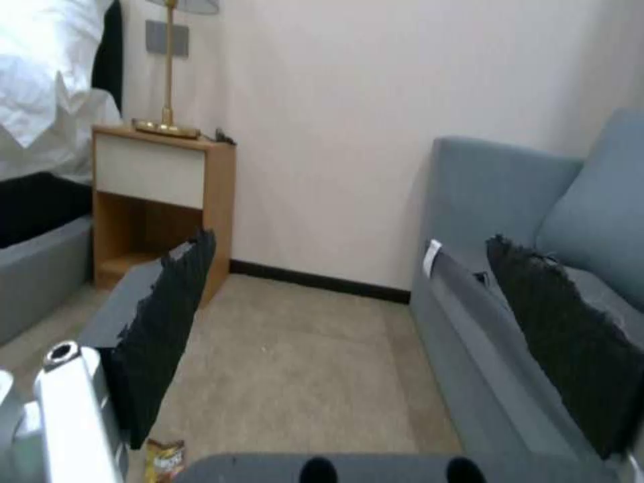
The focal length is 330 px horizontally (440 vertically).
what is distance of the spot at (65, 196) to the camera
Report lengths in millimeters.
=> 1040 millimeters
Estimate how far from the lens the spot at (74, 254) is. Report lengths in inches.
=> 41.2 inches
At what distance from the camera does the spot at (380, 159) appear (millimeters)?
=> 1382 millimeters
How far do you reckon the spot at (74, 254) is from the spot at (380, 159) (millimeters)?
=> 1141 millimeters
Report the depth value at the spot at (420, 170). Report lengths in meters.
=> 1.382 meters
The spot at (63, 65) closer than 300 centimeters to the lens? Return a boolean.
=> True
